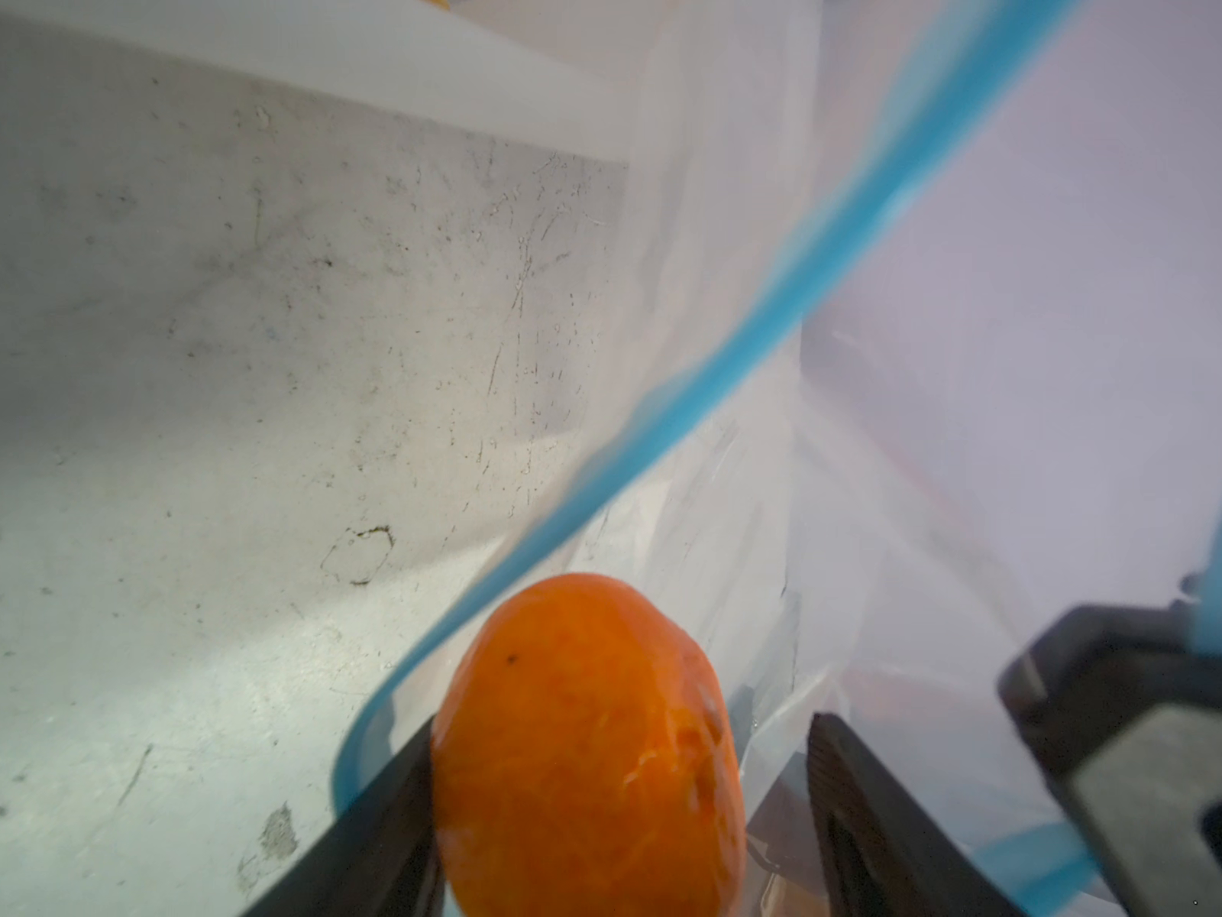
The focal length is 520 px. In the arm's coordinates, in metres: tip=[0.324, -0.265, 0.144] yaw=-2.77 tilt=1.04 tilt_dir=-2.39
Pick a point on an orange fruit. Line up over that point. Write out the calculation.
Orange fruit: pixel (588, 746)
Where the gripper would land: (638, 750)
Error right in the image ~ -0.017 m
Error up in the image ~ 0.012 m
Image right, in the arm's axes = (cos(yaw), sin(yaw)) = (cos(-2.77), sin(-2.77)) = (-0.932, -0.363)
Image up, in the arm's axes = (-sin(yaw), cos(yaw)) = (0.363, -0.932)
Move = error right * image right + error up * image up = -0.017 * (-0.932, -0.363) + 0.012 * (0.363, -0.932) = (0.020, -0.005) m
New position = tip + move = (0.324, -0.265) + (0.020, -0.005) = (0.344, -0.270) m
Distance to move = sqrt(0.020**2 + (-0.005)**2) = 0.021 m
Lined up already (within 0.02 m)? 0.021 >= 0.02, so no
